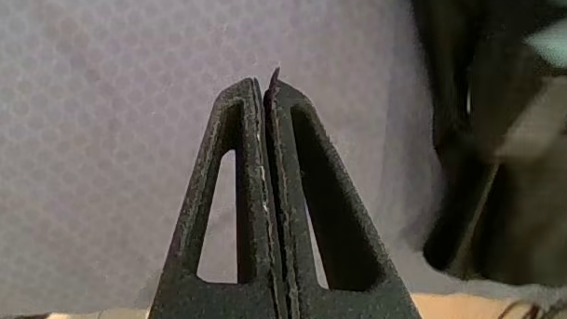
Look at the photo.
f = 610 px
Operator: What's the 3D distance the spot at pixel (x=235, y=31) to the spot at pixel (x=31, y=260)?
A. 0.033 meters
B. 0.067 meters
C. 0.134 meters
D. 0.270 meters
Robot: C
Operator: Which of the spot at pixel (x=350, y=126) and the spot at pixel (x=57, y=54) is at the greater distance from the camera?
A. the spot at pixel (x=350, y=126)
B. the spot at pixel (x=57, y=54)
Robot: A
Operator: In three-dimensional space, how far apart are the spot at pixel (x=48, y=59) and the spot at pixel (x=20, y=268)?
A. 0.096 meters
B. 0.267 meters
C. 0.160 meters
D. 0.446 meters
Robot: A
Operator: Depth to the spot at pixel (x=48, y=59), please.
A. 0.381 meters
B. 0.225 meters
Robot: B
